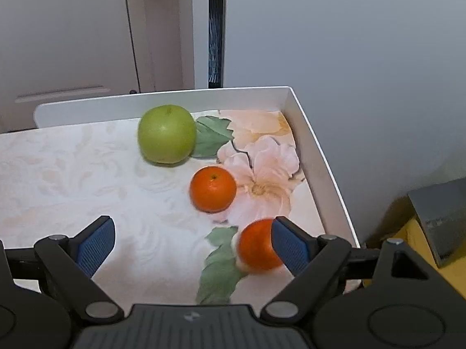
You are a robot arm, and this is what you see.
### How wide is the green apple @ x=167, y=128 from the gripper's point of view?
~50 millimetres.

